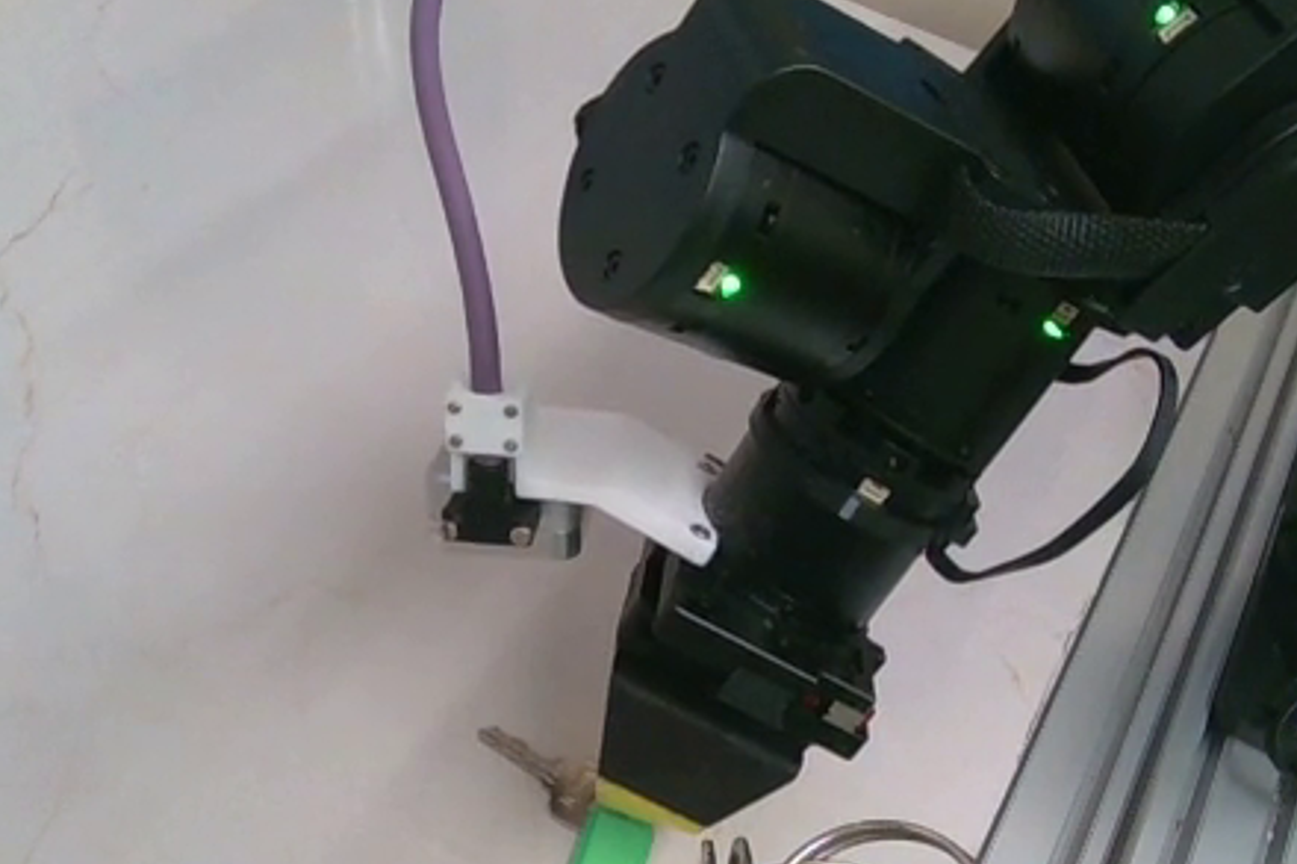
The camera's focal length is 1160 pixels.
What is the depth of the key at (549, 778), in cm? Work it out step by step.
Actual span ≈ 4.0 cm
Edges: (488, 747), (593, 800)
Apparent span = sqrt((593 - 488)^2 + (800 - 747)^2) = 118 px
Distance from the camera = focal length * actual span / apparent span = 1160 * 4.0 / 118 = 39.3 cm
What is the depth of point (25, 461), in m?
0.43
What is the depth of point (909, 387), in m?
0.24
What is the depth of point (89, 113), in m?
0.55
